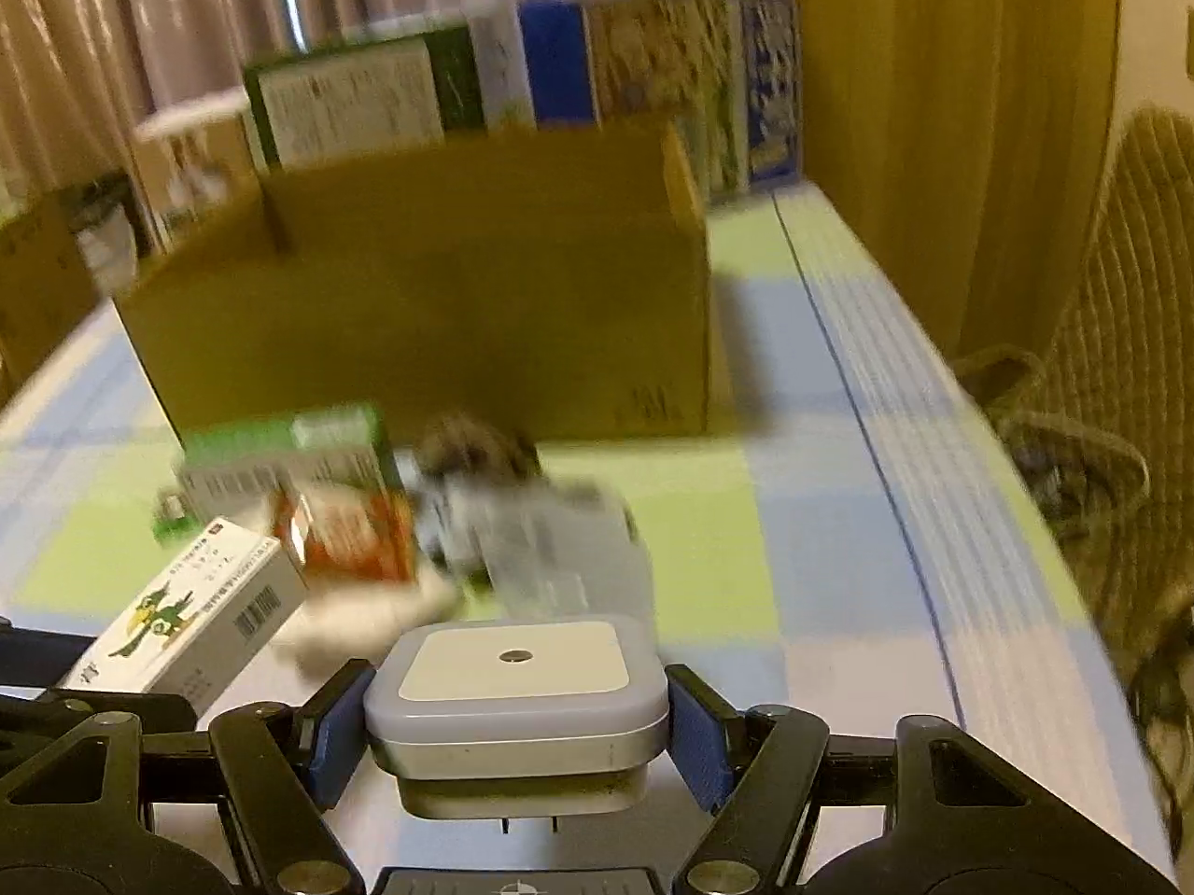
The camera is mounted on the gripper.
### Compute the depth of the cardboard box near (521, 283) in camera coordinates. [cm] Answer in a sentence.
The cardboard box near (521, 283) sits 32.5 cm from the camera.

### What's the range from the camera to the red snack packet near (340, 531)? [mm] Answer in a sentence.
The camera is separated from the red snack packet near (340, 531) by 293 mm.

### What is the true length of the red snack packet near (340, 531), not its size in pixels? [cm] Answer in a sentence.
Tip to tip, the red snack packet near (340, 531) measures about 6.2 cm.

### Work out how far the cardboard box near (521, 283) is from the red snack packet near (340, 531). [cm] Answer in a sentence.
The estimated distance from the red snack packet near (340, 531) to the cardboard box near (521, 283) is 14.5 cm.

